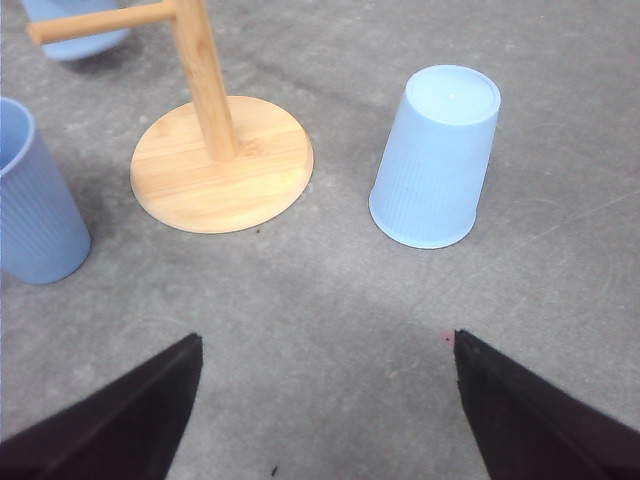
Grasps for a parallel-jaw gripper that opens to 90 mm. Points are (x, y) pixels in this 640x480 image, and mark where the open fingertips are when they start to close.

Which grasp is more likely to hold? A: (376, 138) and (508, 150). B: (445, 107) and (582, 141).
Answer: A

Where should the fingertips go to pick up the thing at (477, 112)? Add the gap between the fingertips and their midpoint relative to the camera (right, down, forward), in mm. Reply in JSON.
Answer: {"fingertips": [[376, 127], [508, 156]], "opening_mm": 85, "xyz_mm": [72, -63, 292]}

